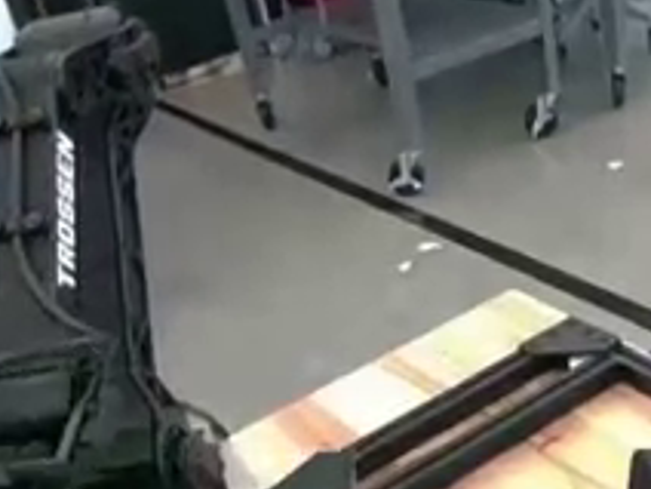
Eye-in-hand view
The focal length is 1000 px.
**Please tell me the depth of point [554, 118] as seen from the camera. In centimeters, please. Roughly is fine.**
about 348 cm

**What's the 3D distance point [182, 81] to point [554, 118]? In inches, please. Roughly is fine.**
about 83 in

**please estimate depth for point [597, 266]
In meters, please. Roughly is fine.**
about 2.58 m

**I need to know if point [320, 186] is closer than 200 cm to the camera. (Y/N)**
N

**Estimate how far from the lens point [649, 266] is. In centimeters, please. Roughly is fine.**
about 252 cm

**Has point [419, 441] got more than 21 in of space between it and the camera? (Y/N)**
Y

